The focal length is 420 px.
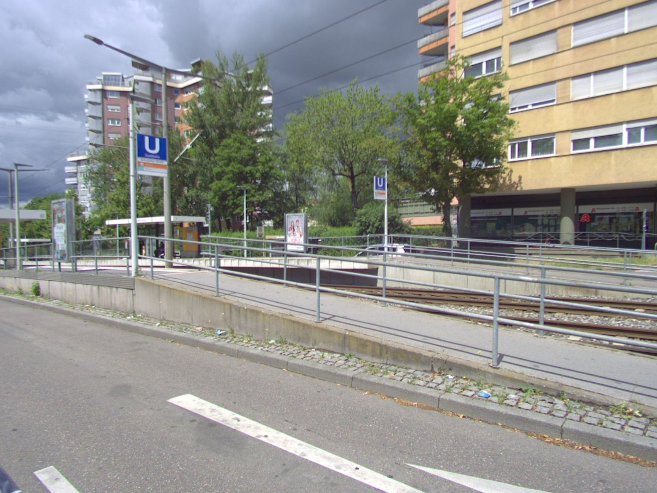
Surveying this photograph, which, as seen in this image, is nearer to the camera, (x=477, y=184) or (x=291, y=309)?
(x=291, y=309)

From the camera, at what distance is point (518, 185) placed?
25.1 meters

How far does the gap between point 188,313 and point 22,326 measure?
13.7ft

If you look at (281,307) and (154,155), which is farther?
(154,155)

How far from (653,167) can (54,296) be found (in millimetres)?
26030

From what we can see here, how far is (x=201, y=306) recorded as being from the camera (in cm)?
737

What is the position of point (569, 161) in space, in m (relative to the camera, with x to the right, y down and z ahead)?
(12.98, -4.45, 23.30)

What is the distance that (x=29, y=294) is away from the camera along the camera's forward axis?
570 inches

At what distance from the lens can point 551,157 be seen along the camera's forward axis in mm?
23836

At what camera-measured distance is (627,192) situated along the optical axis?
25.0 metres

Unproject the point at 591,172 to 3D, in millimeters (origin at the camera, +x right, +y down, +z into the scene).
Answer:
(13748, -3791, 22658)

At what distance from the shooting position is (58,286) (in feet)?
40.6

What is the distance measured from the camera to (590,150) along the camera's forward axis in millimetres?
22761

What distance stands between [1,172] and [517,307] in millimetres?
45123

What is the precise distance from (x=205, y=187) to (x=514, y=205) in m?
37.2

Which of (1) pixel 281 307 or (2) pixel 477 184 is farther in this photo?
(2) pixel 477 184

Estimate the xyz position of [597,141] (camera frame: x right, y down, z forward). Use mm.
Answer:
(14121, -5374, 22720)

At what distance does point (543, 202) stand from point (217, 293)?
25.9 m

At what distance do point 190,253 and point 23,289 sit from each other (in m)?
12.9

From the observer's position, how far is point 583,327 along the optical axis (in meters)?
7.59

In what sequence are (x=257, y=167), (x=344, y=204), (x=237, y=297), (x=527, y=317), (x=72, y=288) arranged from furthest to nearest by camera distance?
1. (x=257, y=167)
2. (x=344, y=204)
3. (x=72, y=288)
4. (x=527, y=317)
5. (x=237, y=297)

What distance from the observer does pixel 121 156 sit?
2460 inches

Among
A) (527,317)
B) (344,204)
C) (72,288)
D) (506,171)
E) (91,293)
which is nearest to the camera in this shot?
(527,317)
